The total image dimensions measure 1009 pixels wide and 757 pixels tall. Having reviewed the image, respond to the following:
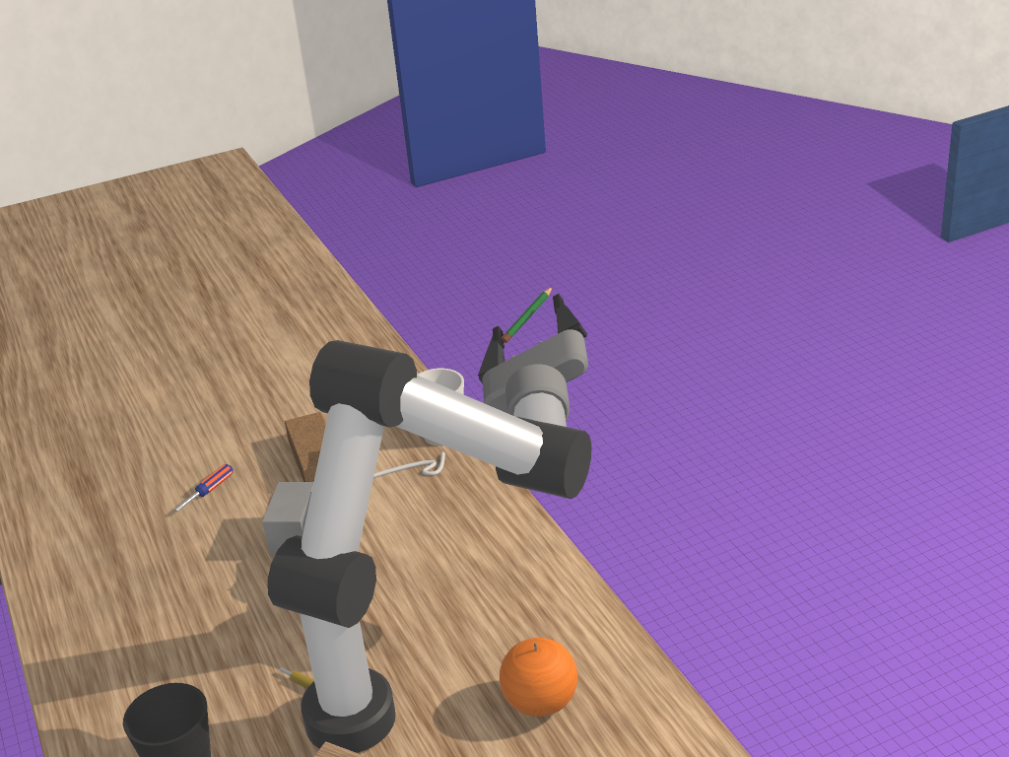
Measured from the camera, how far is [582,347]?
1.420 m

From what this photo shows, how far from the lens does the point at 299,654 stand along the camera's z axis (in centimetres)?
140.8

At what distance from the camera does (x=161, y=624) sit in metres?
1.464

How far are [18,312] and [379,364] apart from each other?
42.86 inches

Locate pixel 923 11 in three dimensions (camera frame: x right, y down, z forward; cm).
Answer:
(130.6, -114.4, 427.1)

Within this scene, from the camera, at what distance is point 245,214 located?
230.6cm

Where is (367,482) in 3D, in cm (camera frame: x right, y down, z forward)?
(-12.2, 9.2, 121.6)

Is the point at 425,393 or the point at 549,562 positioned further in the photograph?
the point at 549,562

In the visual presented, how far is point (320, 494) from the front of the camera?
3.961ft

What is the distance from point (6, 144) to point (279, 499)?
264.0cm

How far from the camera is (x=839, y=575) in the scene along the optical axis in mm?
2662

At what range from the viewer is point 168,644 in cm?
143.8

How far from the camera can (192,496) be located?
1.635 meters

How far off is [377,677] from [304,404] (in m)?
0.559

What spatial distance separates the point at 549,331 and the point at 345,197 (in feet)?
3.579

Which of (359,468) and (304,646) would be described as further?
(304,646)

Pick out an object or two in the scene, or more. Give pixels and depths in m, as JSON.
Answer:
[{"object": "pencil", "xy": [526, 315], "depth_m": 1.525}, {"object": "screwdriver", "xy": [209, 484], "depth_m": 1.647}]

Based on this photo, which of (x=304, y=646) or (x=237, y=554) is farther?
(x=237, y=554)
